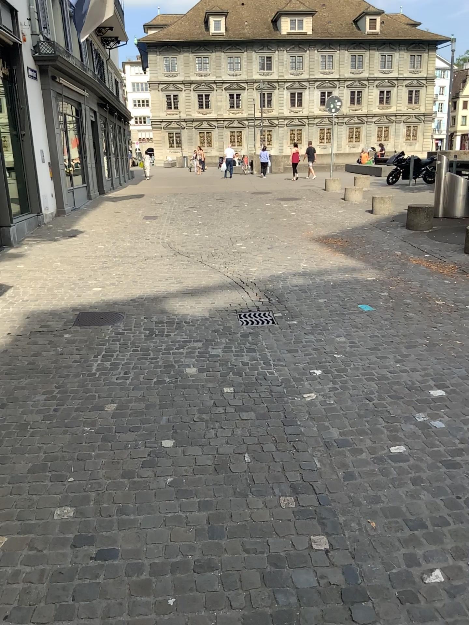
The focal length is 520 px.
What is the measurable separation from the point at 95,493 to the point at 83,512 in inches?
6.1

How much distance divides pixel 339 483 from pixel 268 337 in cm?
236

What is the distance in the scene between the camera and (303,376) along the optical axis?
4.07 m

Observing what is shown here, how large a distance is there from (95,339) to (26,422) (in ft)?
5.26

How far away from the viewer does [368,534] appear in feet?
7.62

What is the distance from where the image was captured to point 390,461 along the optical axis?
2869 mm

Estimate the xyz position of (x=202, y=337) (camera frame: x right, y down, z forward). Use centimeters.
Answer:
(-29, 30, 497)

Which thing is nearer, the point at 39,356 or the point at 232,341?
the point at 39,356

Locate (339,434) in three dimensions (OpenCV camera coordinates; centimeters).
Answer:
(65, 79, 318)

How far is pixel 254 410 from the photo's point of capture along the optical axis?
139 inches

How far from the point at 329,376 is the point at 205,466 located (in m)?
1.53

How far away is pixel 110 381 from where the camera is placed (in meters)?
3.95

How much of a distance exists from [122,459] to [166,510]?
54 centimetres

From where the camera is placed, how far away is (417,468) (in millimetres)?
2787

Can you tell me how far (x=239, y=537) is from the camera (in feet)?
7.58

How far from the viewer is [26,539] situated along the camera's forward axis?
2283 millimetres

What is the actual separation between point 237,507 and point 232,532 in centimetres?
18

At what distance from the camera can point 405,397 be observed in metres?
3.60

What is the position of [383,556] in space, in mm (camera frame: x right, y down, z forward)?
(631, 1057, 2191)
